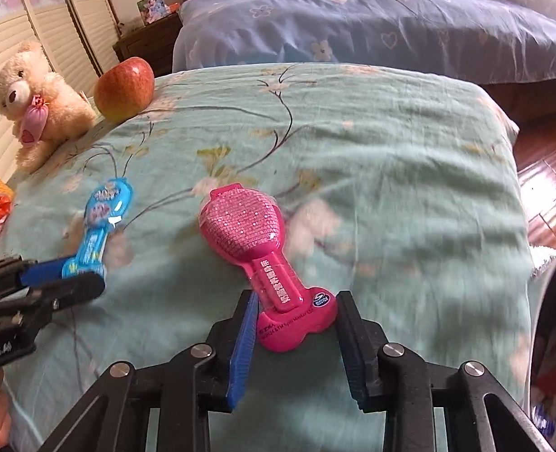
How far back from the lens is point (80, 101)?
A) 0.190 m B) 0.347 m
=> B
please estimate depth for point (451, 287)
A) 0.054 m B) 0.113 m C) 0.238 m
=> B
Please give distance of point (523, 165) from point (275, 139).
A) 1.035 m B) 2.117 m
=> A
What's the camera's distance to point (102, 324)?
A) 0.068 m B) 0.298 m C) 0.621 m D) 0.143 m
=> D
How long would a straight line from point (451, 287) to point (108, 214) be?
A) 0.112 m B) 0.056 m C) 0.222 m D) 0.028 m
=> C
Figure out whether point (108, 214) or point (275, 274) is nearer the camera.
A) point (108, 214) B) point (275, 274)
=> B
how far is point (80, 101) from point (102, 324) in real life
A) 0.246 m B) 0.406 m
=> B
